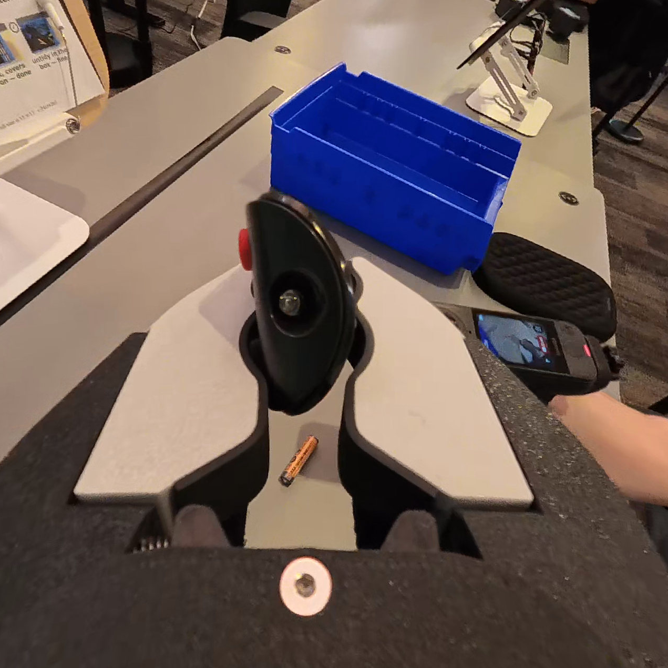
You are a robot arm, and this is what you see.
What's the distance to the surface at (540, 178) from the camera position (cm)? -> ~73.0 cm
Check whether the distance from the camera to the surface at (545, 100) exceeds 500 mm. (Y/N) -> Y
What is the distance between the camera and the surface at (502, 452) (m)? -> ~0.074 m
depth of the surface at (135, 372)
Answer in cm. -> ~8.3 cm
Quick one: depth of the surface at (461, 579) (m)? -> ~0.055 m
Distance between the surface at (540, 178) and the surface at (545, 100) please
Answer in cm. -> ~45.1 cm
